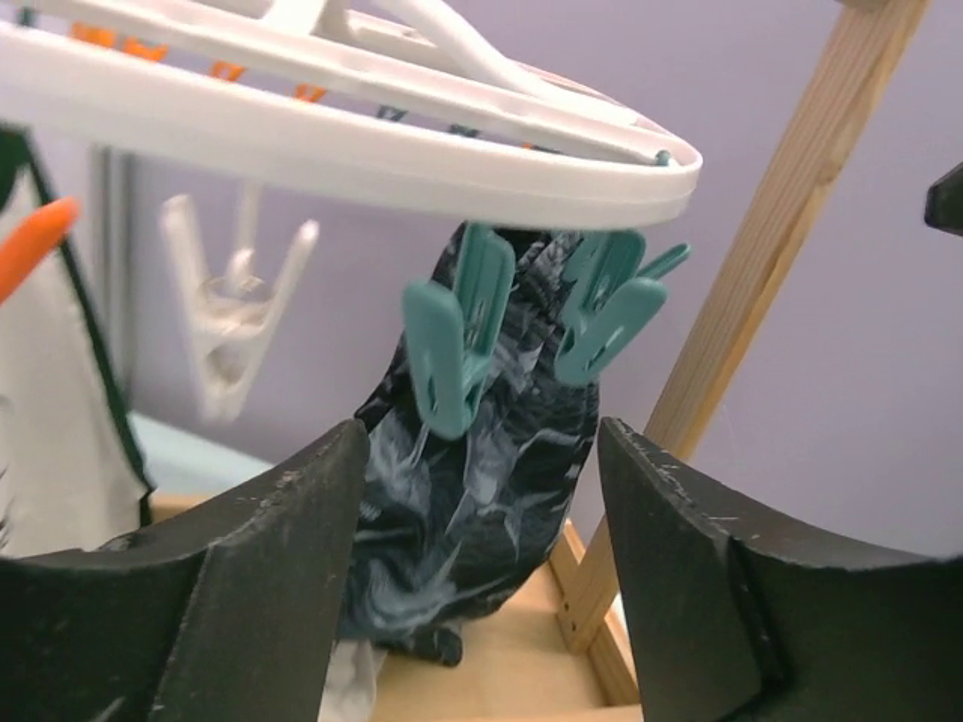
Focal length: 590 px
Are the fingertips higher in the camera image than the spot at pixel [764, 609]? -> Yes
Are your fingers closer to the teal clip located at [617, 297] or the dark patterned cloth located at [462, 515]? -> The teal clip
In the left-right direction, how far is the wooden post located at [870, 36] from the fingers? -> Right by 20.8 cm
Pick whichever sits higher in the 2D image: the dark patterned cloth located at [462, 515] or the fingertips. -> The fingertips
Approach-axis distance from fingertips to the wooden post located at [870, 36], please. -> 24.1 cm
